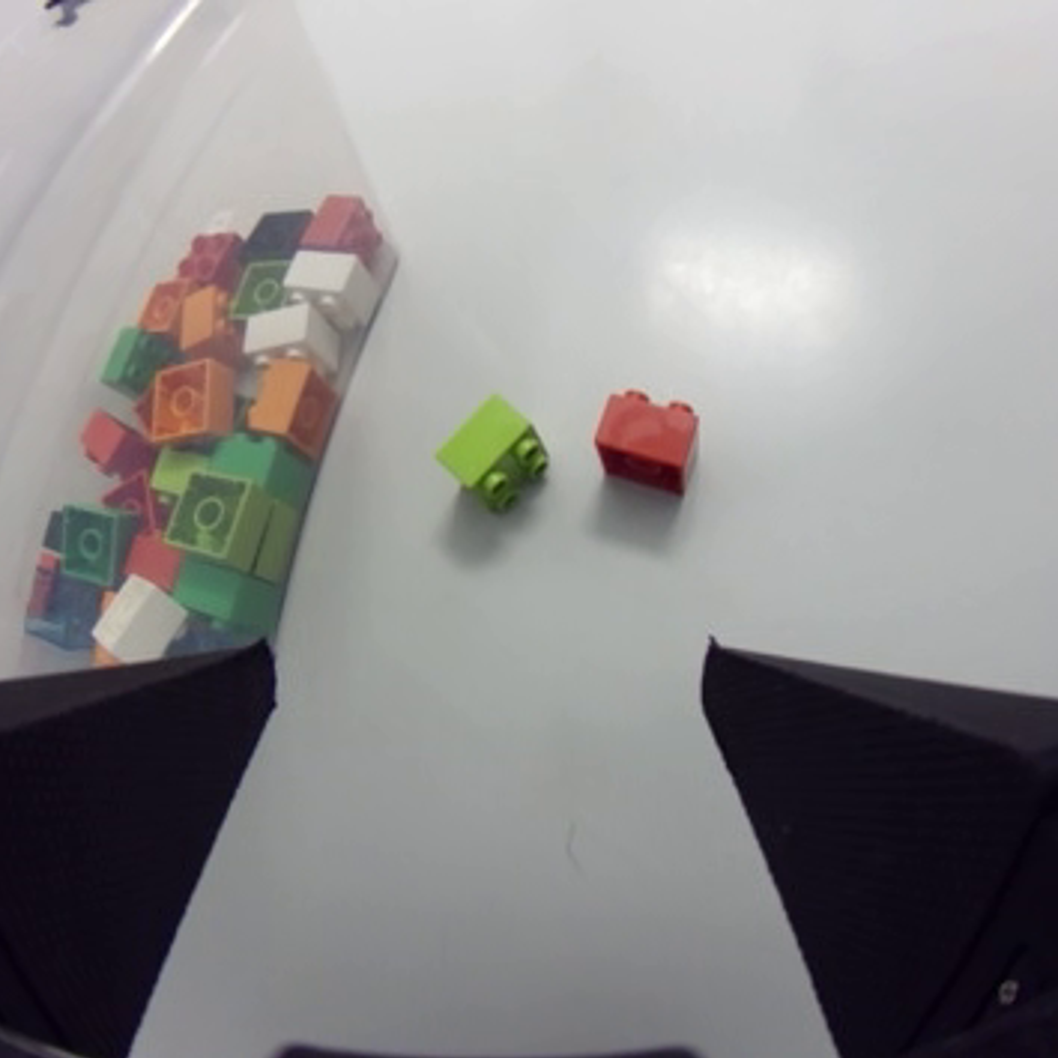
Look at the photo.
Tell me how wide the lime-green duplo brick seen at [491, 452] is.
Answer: 31 millimetres
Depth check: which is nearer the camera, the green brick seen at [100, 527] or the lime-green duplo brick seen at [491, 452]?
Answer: the green brick
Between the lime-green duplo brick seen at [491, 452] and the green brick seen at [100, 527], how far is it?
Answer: 130 millimetres
